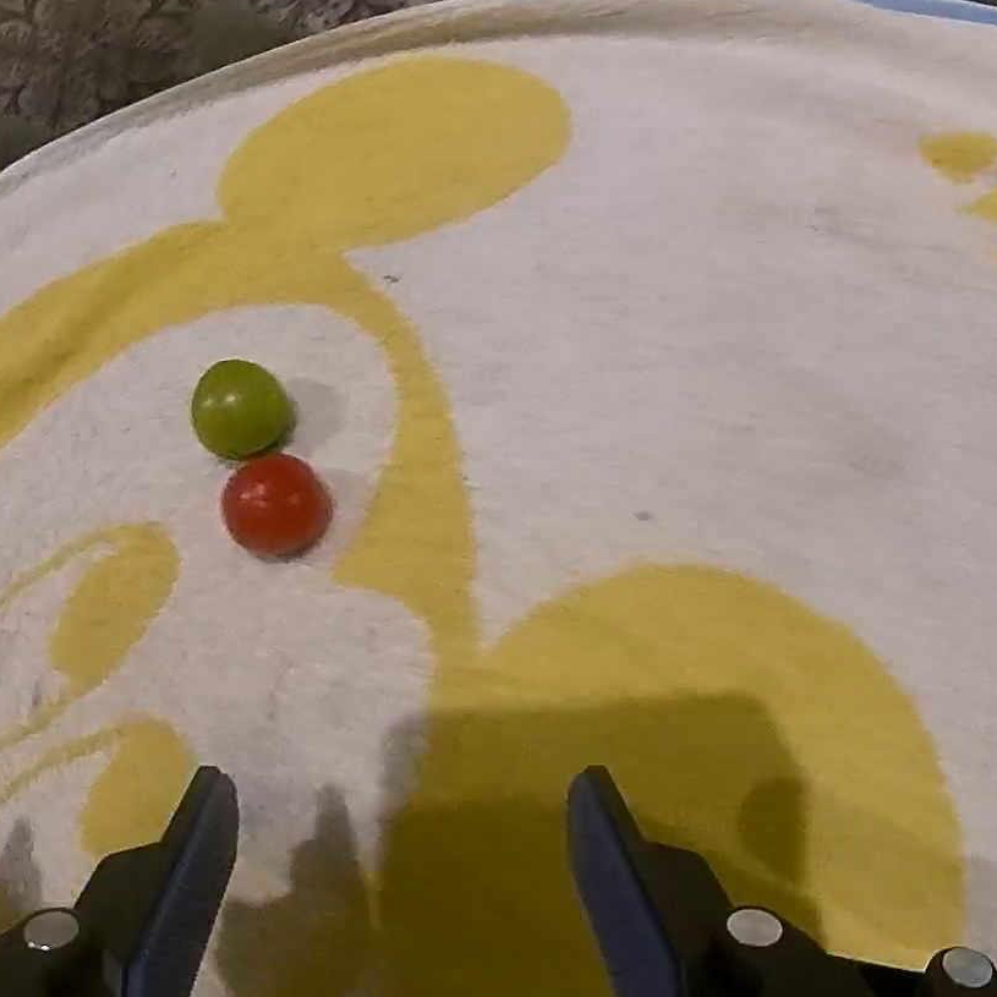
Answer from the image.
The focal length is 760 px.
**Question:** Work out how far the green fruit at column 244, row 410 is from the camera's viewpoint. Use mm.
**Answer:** 208 mm

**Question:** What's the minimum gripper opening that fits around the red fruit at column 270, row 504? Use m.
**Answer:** 0.028 m

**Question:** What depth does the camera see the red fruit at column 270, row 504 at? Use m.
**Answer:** 0.194 m

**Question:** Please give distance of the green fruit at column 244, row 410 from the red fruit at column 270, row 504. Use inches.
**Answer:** 1.4 in

